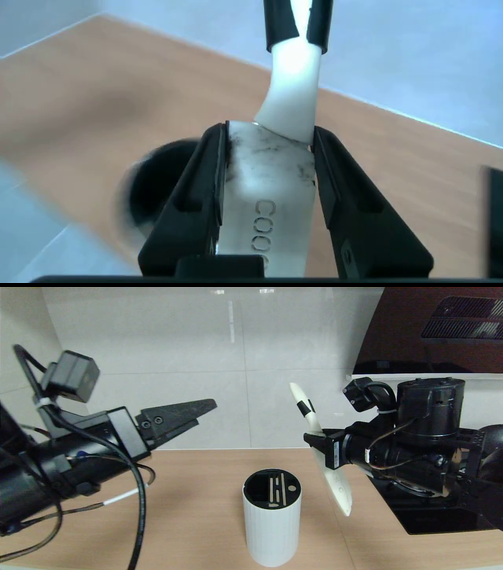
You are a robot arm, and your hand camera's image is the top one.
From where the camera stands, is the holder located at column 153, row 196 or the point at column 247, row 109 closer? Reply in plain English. The holder located at column 153, row 196 is closest.
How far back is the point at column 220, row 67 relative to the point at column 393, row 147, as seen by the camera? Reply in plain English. I'd say 21.2 centimeters.
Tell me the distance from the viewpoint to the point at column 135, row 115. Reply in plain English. Approximately 66.0 centimeters.
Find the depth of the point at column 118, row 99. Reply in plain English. Its depth is about 70.4 centimeters.
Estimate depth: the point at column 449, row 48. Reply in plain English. The depth is 49.0 centimeters.
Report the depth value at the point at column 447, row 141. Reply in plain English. Approximately 60.3 centimeters.
